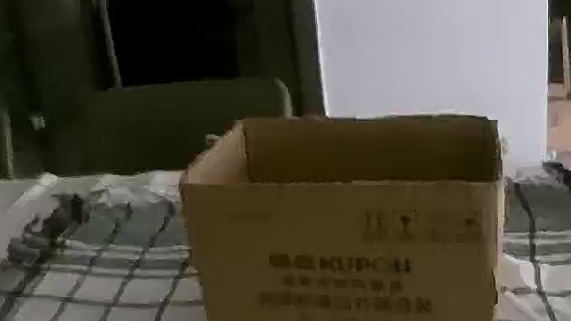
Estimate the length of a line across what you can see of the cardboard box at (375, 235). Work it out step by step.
True span ≈ 22.5 cm
Edges: (188, 235), (500, 235)
Span in the image = 500 - 188 = 312 px
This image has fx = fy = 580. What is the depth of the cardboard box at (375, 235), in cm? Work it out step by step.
Distance from the camera = focal length × true span / span in the image = 580 × 22.5 / 312 = 41.8 cm
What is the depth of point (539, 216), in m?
0.616
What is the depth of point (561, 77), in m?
1.850
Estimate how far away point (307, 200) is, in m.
0.390
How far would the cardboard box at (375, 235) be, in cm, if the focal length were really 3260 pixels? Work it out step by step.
Distance from the camera = focal length × true span / span in the image = 3260 × 22.5 / 312 = 235.1 cm
